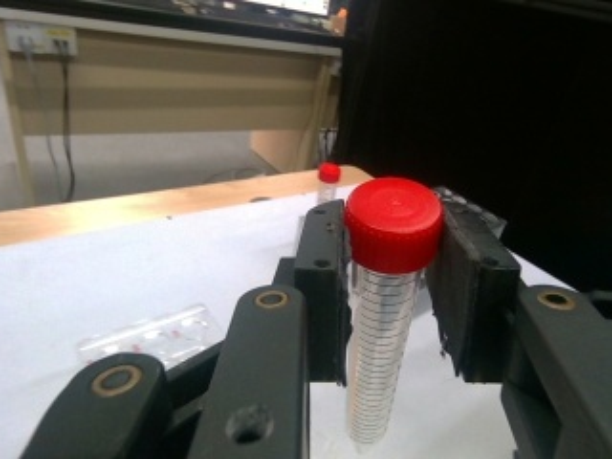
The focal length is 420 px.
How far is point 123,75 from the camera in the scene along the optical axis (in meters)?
1.48

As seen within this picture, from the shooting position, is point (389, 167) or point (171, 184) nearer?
point (389, 167)

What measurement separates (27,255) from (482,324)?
0.45 m

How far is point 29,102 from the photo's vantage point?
1.39 meters

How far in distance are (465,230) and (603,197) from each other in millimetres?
1127

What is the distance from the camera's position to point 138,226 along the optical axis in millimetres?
486

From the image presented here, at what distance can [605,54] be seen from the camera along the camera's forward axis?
2.961 ft

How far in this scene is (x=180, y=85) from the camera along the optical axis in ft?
5.23

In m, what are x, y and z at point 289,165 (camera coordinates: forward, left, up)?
(2.299, 0.082, 0.351)

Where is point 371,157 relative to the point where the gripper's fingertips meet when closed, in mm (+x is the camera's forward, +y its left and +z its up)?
(1495, -240, 282)

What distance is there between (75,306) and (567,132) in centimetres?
112.2

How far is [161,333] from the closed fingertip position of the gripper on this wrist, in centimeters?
20.5

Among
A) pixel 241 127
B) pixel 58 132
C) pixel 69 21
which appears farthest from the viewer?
pixel 241 127

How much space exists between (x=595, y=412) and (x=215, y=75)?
1.75m

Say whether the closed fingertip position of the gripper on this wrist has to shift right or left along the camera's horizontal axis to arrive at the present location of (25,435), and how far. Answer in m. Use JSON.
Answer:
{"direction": "left", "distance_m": 0.195}

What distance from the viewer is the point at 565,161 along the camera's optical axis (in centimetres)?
102.6

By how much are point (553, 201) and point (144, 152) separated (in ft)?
6.53

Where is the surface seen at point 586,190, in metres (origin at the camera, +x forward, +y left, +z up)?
(0.992, -0.715, 0.100)

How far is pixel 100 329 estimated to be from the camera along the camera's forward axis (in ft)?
1.16

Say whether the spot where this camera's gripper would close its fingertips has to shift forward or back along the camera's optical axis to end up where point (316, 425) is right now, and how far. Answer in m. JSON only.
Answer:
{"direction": "forward", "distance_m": 0.197}

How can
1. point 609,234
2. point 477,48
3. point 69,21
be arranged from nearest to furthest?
point 609,234, point 477,48, point 69,21

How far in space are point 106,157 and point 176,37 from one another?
0.94m

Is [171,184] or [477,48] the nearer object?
[477,48]

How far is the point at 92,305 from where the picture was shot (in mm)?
376

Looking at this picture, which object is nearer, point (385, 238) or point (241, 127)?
point (385, 238)

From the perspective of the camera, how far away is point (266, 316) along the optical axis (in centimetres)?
6.7

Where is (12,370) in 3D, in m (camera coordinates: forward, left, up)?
(0.313, 0.207, -0.100)
